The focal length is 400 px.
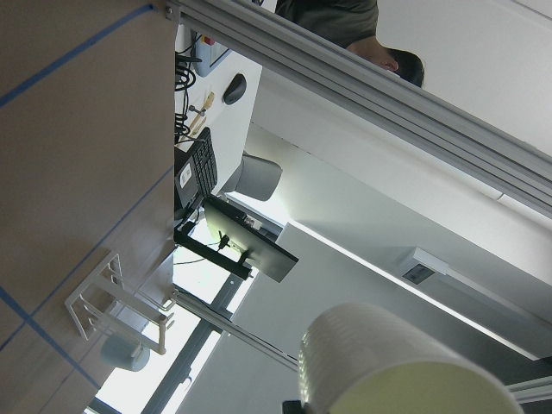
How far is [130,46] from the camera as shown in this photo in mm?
521

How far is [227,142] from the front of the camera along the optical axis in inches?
60.42

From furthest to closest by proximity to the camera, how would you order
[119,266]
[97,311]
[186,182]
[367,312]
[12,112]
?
[186,182], [119,266], [97,311], [12,112], [367,312]

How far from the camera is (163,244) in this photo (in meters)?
1.100

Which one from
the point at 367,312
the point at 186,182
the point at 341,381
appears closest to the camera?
the point at 341,381

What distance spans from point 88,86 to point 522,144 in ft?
1.721

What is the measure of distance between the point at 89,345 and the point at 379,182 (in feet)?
6.269

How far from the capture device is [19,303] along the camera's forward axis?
59.5cm

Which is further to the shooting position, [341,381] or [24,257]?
[24,257]

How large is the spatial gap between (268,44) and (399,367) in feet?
1.431

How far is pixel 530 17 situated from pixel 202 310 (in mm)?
2129

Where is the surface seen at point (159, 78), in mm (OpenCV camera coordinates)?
(-183, -207, 631)

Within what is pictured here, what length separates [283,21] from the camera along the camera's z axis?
50.1 centimetres

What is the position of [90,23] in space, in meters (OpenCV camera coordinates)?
(-0.203, -0.203, 0.437)

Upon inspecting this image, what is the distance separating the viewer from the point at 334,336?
0.617 ft

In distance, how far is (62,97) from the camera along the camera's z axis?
0.457m

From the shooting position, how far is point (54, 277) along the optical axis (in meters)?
0.650

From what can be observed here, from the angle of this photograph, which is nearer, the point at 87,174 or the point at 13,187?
the point at 13,187

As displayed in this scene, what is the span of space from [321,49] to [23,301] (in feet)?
1.838

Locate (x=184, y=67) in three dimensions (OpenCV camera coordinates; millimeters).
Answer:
(-177, -272, 770)

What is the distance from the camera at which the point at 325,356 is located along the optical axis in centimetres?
17.9

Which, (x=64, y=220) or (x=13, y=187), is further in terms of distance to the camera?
(x=64, y=220)

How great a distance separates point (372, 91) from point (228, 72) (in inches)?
30.51
